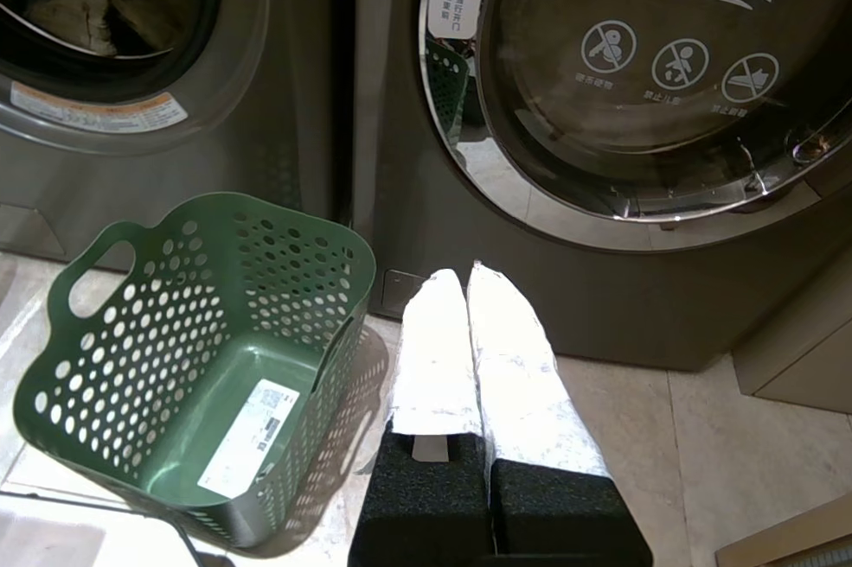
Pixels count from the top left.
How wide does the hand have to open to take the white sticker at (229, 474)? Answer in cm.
about 6.1cm
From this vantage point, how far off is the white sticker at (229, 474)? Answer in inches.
about 28.8in
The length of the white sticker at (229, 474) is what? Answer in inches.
about 6.4in
